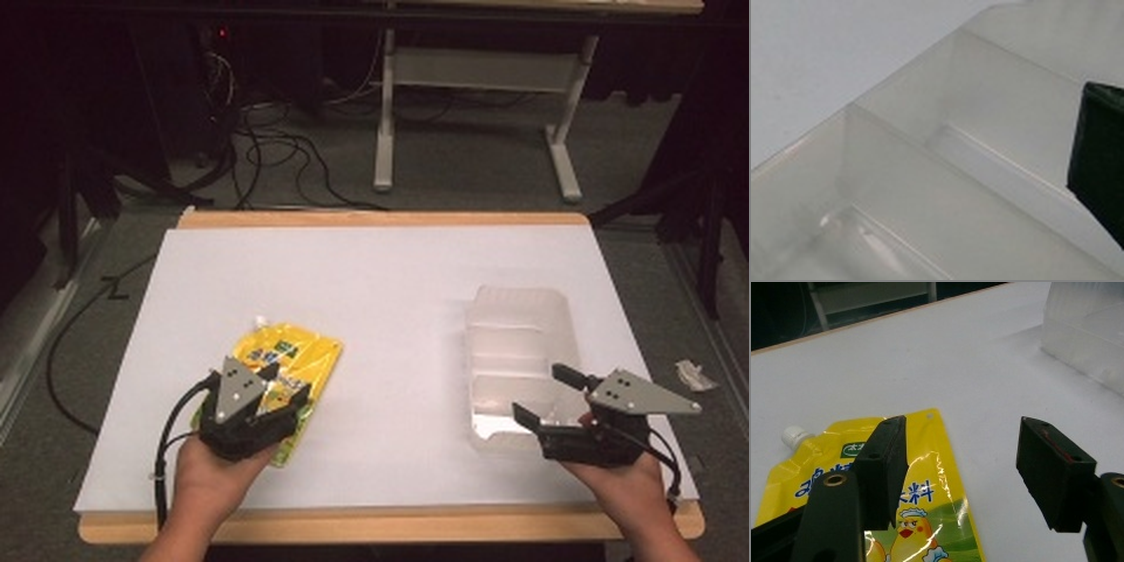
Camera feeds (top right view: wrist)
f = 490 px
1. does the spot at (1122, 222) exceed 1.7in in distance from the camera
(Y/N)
Y
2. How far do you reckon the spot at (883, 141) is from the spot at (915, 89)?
Around 5.1cm, point to point.
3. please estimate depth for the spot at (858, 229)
Looks like 22.0cm.
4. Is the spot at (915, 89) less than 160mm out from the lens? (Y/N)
N
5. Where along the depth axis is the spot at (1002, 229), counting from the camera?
Maybe 17.1cm.
